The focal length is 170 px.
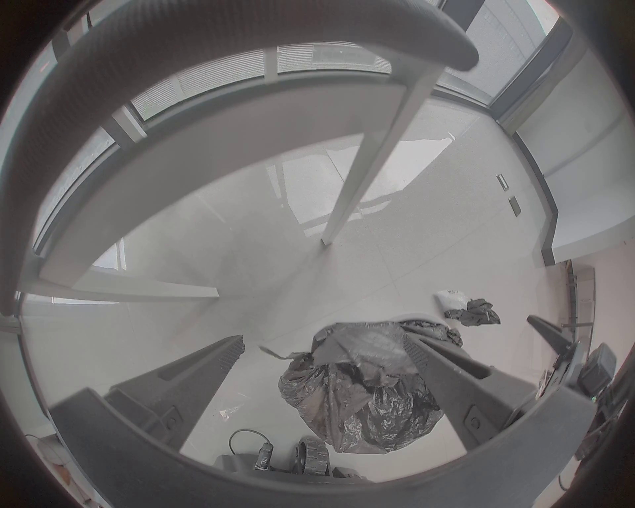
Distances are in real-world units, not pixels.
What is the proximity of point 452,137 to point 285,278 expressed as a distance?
112.4 centimetres

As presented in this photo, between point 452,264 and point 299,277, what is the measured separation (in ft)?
1.716

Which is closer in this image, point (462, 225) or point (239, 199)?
point (239, 199)

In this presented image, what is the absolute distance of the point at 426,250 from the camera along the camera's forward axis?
1.623 feet

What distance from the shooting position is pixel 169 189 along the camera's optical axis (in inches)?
2.76

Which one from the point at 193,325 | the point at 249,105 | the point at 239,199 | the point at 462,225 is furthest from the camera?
the point at 462,225

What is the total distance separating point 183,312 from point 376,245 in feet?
1.869

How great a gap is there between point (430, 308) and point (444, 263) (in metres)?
0.162

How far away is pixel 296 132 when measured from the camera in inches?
3.32

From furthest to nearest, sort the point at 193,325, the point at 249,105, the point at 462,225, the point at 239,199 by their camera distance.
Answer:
the point at 462,225 > the point at 239,199 > the point at 193,325 > the point at 249,105

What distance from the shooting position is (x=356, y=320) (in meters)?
0.432

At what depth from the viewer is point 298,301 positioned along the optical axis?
0.420 m

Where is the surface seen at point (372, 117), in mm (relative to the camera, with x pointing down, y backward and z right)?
(-95, -95, 38)

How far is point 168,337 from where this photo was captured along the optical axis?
35.4 cm

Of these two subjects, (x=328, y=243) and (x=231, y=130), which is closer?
(x=231, y=130)

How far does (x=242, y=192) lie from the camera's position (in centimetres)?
46.1

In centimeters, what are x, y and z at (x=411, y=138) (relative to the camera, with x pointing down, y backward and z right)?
(-52.0, -60.7, 41.9)

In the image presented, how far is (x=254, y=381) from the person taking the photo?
0.363 meters

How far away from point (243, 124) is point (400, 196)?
0.576 meters

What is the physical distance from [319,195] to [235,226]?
9.98 inches

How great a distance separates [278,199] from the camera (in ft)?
1.540

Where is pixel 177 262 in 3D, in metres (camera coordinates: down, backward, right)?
(0.021, -0.399, -0.390)
